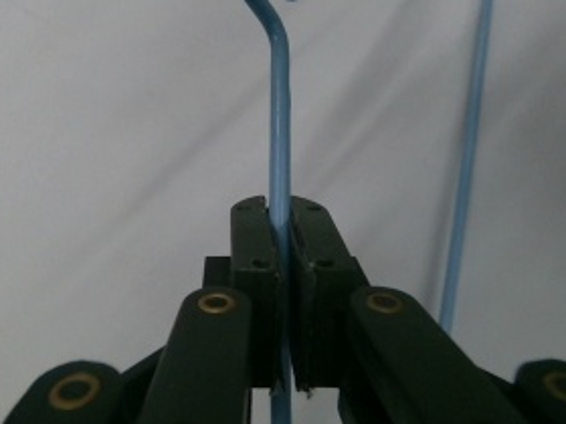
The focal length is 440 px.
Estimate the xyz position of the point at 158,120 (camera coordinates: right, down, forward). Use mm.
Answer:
(-55, -40, 187)

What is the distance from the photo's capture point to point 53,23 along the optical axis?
211 mm

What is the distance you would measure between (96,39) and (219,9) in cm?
6.3

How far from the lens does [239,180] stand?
17.5 cm

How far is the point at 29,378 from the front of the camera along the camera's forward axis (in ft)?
0.493

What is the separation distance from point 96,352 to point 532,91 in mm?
195

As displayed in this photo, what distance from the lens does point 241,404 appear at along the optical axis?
4.9 centimetres

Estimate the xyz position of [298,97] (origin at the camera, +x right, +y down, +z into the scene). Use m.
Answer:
(0.006, -0.048, 0.187)

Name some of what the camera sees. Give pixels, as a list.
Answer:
- wire (279,118)

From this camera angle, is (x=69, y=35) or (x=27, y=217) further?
(x=69, y=35)

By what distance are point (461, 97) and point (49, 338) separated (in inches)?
7.31

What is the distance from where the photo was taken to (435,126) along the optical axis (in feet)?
0.590

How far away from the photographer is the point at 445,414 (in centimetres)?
4.9

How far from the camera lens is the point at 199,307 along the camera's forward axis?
6.6cm

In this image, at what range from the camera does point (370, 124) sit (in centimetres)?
18.1

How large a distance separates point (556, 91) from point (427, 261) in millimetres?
88

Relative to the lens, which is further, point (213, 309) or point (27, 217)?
point (27, 217)
